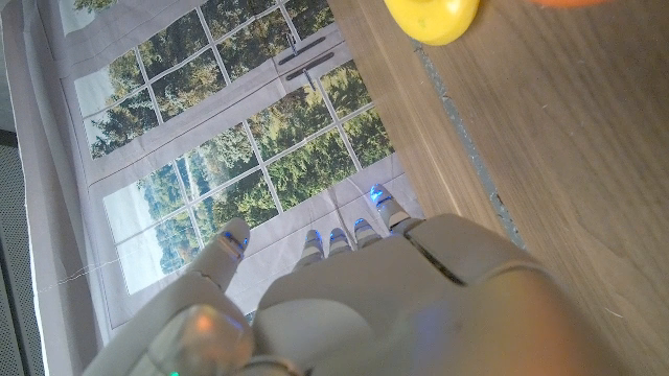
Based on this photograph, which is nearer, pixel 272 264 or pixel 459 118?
pixel 459 118

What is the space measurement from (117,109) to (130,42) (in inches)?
6.99

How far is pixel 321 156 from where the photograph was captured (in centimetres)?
53.4

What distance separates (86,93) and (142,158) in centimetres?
25.8

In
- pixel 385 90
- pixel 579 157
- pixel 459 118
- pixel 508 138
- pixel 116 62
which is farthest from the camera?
pixel 116 62

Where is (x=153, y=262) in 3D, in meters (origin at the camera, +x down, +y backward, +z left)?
(0.147, -0.541, 0.407)

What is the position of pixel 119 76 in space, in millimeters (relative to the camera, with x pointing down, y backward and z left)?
(-288, -628, 562)

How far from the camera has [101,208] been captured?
0.575 metres

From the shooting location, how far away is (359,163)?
20.62 inches

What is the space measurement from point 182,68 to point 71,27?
0.391 meters

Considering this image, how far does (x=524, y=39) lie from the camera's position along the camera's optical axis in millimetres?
146

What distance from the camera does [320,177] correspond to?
0.528 m

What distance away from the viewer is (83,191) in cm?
58.6

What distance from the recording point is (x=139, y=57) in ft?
2.059

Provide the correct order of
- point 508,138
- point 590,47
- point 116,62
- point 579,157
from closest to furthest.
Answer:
point 590,47, point 579,157, point 508,138, point 116,62

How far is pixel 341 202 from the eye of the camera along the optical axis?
0.517 metres

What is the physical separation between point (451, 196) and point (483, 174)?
9.6cm

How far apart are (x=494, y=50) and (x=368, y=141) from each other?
1.177 ft

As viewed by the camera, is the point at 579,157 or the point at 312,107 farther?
the point at 312,107

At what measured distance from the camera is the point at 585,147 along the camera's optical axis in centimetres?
13.6

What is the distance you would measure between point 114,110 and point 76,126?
11.0 centimetres

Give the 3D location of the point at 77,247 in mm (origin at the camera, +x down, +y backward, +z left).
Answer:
(118, -559, 600)

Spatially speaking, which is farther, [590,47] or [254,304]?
[254,304]
